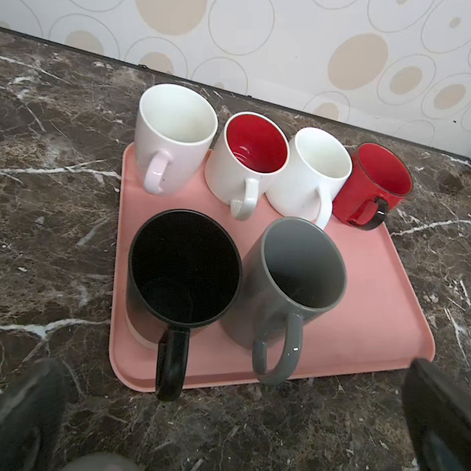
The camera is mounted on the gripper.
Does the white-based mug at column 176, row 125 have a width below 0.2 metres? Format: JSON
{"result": true}

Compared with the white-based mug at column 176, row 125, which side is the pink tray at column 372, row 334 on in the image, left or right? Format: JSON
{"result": "right"}

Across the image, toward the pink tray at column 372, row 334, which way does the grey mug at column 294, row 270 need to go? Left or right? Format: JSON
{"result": "right"}

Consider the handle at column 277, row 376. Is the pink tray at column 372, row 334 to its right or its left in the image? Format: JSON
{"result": "right"}

